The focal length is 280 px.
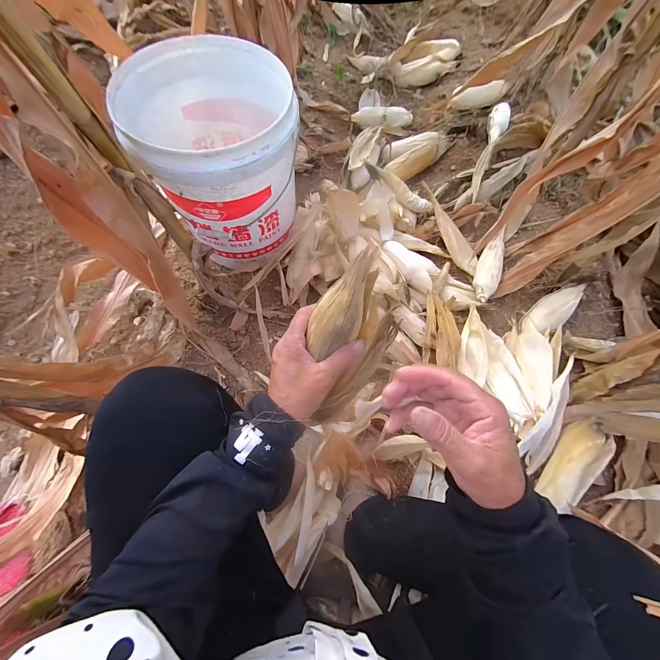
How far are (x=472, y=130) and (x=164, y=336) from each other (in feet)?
3.517

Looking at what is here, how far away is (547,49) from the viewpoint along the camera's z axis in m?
0.859

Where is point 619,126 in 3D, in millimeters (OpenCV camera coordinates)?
(420, -295, 413)

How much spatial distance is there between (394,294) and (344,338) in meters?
0.430

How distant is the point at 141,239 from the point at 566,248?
771mm

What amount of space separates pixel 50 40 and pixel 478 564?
2.267 ft

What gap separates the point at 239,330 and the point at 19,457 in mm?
588

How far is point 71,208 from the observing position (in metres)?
0.445

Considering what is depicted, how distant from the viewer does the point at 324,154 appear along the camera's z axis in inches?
36.32

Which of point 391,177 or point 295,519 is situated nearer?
point 295,519

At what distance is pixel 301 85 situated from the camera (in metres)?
0.996

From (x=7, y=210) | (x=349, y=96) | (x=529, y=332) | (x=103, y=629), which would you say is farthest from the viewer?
(x=349, y=96)

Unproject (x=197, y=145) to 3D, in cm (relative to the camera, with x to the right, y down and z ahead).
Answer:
(-31.8, -44.2, 68.2)

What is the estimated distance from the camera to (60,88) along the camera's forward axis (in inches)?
12.96

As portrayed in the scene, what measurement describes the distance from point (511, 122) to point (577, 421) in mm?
924

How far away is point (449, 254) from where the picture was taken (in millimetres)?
729

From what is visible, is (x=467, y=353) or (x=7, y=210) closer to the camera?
(x=467, y=353)

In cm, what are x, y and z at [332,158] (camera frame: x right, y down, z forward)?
(0.8, -57.0, 94.4)

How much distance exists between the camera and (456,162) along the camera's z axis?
88.3cm

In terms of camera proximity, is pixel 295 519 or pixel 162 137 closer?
pixel 295 519

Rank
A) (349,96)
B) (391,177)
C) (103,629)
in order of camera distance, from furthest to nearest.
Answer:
(349,96) > (391,177) > (103,629)

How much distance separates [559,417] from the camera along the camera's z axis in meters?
0.502

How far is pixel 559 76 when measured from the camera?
792 millimetres
